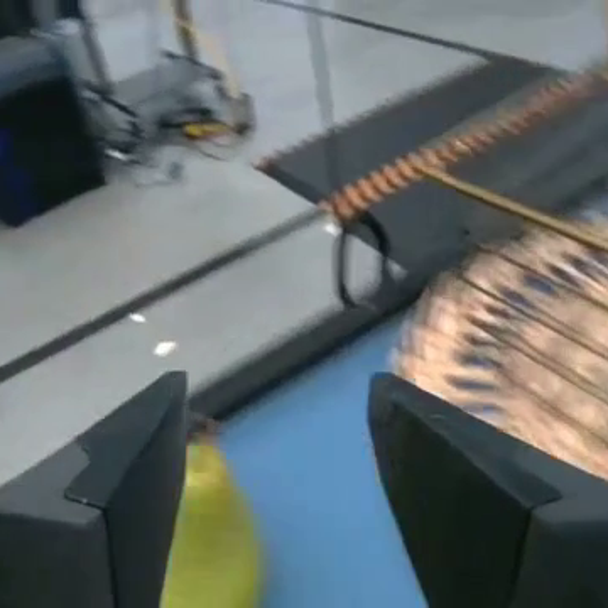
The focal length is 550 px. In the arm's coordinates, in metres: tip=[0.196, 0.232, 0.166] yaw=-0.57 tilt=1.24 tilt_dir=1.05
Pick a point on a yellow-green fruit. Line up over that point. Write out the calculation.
Yellow-green fruit: pixel (211, 539)
Going straight down, the gripper lands: below the image
Gap right in the image ≈ -0.036 m
Gap up in the image ≈ 0.035 m
Image right, in the arm's axes = (cos(yaw), sin(yaw)) = (cos(-0.57), sin(-0.57)) = (0.842, -0.540)
Image up, in the arm's axes = (-sin(yaw), cos(yaw)) = (0.540, 0.842)
Move = gap right × image right + gap up × image up = -0.036 × (0.842, -0.540) + 0.035 × (0.540, 0.842) = (-0.011, 0.049) m
New position = tip + move = (0.196, 0.232) + (-0.011, 0.049) = (0.185, 0.281) m
Distance to move = √((-0.011)² + 0.049²) = 0.050 m
Already lined up (within 0.02 m)? 0.050 ≥ 0.02, so no
